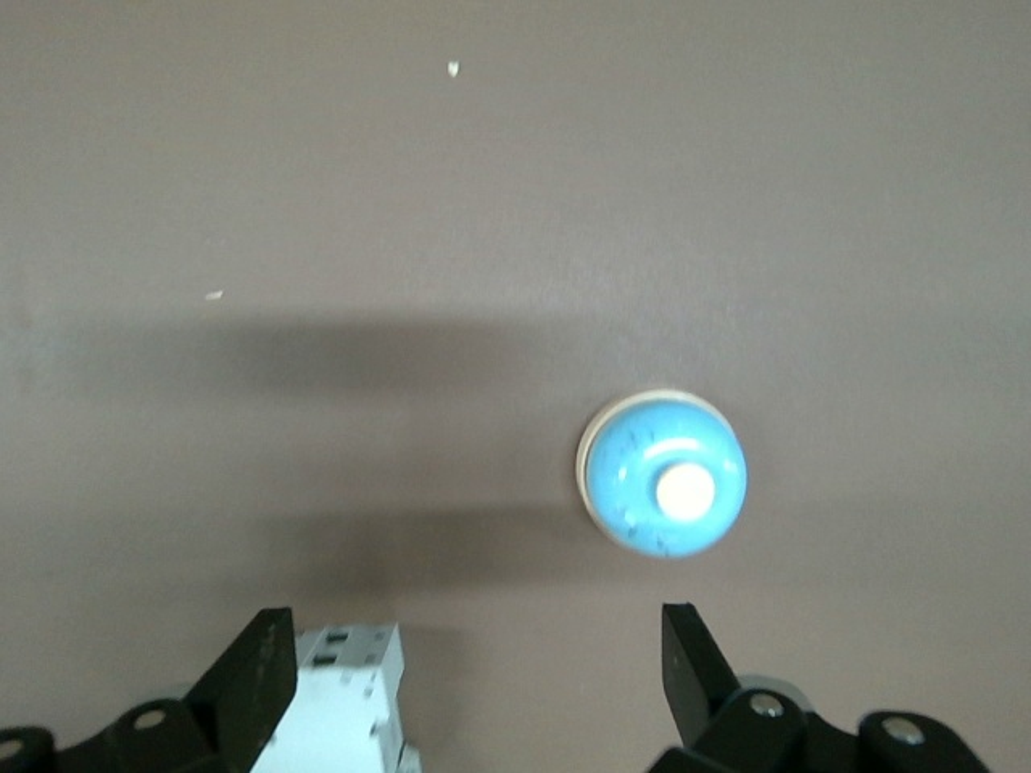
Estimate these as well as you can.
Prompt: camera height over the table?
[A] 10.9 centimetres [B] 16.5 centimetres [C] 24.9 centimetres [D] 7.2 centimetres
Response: C

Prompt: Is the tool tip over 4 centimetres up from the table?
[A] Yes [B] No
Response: A

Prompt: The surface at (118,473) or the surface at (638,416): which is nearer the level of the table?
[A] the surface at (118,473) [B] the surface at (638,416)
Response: A

